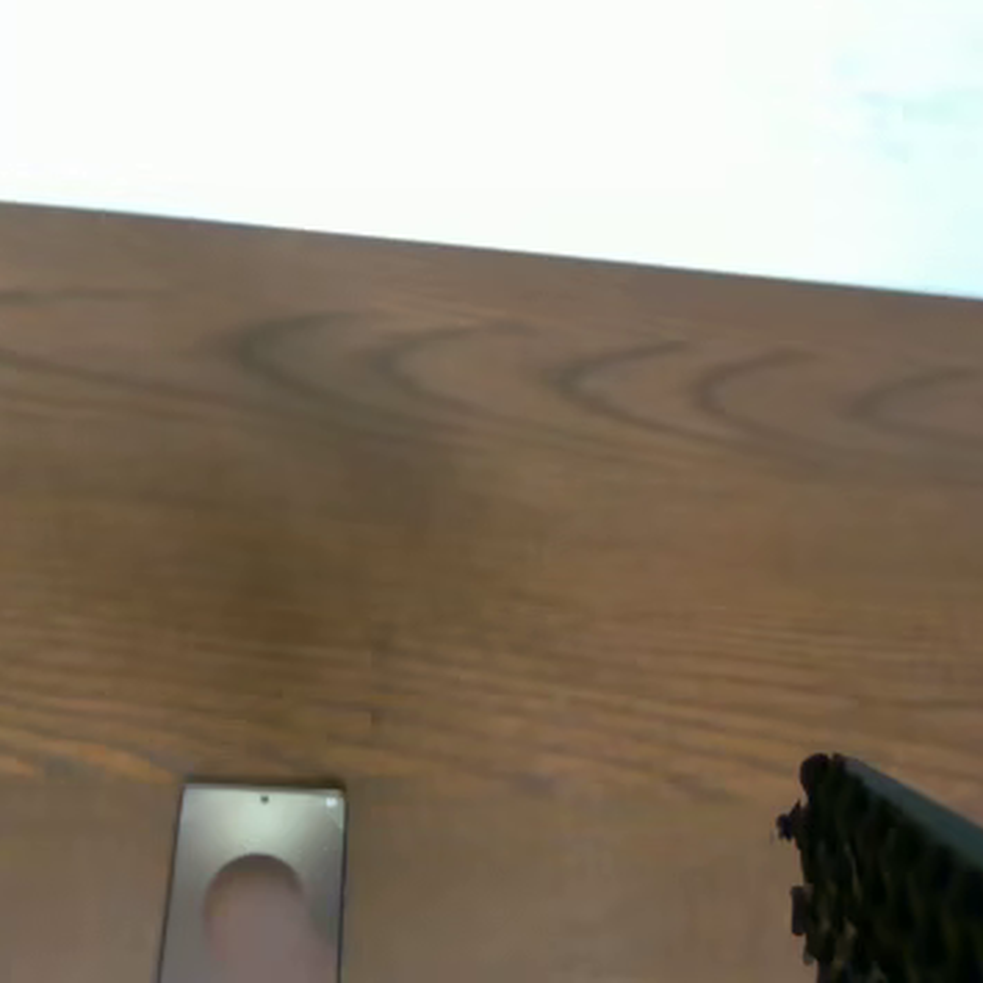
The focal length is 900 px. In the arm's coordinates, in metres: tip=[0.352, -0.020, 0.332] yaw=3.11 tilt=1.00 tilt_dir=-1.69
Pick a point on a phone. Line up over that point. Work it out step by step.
Phone: pixel (256, 884)
Going straight down, the gripper lands at: (269, 962)
Offset right in the picture ≈ -0.008 m
Offset up in the picture ≈ 0.031 m
Picture right, in the arm's axes = (cos(yaw), sin(yaw)) = (cos(3.11), sin(3.11)) = (-1.000, 0.032)
Picture up, in the arm's axes = (-sin(yaw), cos(yaw)) = (-0.032, -1.000)
Move = offset right · picture right + offset up · picture up = -0.008 · (-1.000, 0.032) + 0.031 · (-0.032, -1.000) = (0.007, -0.031) m
Target = tip + move = (0.352, -0.020) + (0.007, -0.031) = (0.359, -0.051) m
Distance to move = √(0.007² + (-0.031)²) = 0.032 m
Lined up before the move (within 0.02 m)? 0.032 ≥ 0.02, so no
